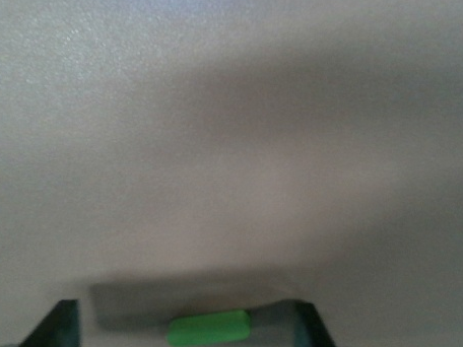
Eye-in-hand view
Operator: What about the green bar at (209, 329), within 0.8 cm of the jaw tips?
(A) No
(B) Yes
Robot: A
